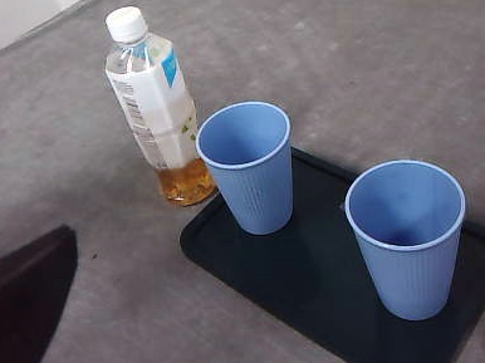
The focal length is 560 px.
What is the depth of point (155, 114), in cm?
50.9
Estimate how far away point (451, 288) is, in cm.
46.2
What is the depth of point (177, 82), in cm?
51.1
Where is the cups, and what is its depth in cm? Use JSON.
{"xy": [248, 165], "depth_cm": 46.2}
